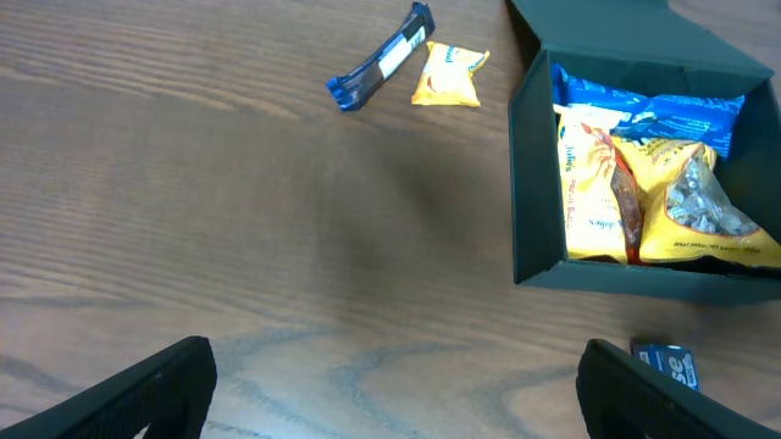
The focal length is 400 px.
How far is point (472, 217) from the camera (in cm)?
34.8
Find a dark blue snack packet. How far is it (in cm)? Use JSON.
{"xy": [350, 87], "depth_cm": 35.4}
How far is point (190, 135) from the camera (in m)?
0.352
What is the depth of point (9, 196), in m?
0.320
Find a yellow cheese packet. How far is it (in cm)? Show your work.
Position in the image: (446, 87)
Edge pixels: (445, 104), (455, 48)
Span in pixels = sqrt((455 - 445)**2 + (104 - 48)**2) = 57 px
True span ~ 5.5 cm
Distance from the camera = focal length * true span / span in pixels = 400 * 5.5 / 57 = 38.6 cm
